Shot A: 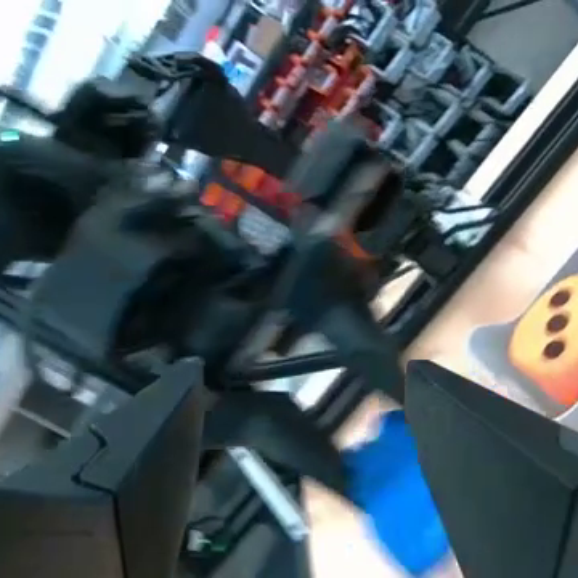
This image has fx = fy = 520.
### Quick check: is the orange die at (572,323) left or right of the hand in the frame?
right

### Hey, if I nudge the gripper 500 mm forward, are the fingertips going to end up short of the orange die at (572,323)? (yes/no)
no

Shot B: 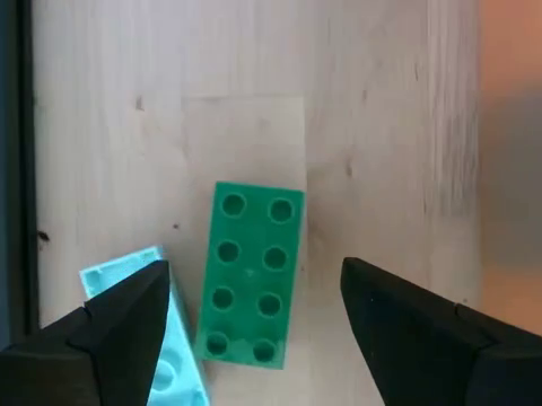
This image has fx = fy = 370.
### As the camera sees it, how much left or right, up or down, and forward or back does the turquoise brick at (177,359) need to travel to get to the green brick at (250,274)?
25 mm right, then 34 mm up, then 15 mm back

